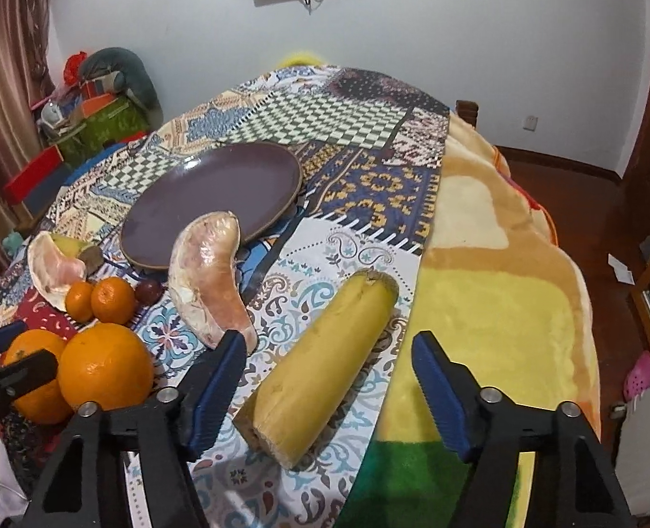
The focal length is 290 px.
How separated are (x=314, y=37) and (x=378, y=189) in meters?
1.31

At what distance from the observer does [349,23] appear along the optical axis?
1033mm

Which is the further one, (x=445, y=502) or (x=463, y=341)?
(x=463, y=341)

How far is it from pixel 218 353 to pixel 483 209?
0.26m

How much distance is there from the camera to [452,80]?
1.16 metres

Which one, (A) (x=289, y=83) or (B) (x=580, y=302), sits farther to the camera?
(A) (x=289, y=83)

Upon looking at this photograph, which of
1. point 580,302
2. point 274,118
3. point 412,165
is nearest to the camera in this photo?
point 580,302

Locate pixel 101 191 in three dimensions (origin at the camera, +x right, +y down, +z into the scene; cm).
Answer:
(-33.2, -10.7, 33.8)

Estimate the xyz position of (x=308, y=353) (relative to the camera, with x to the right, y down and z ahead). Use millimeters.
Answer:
(-8, 41, 130)

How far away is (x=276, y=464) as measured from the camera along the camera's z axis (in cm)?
11.3

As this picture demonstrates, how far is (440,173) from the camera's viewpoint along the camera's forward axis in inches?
11.33

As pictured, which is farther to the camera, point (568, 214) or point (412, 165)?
point (568, 214)

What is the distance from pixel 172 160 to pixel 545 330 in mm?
502

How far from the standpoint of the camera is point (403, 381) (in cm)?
14.8

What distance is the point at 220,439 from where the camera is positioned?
0.397 ft

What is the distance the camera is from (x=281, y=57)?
47.04 inches

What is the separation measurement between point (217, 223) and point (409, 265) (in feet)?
0.45

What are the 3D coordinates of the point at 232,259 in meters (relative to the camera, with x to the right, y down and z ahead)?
(-0.062, -0.003, 0.191)

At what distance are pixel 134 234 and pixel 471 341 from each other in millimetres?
303

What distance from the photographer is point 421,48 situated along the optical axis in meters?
1.07

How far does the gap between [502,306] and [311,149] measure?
0.28 metres

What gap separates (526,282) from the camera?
0.20 meters

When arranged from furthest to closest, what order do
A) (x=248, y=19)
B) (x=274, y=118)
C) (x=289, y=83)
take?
1. (x=248, y=19)
2. (x=289, y=83)
3. (x=274, y=118)
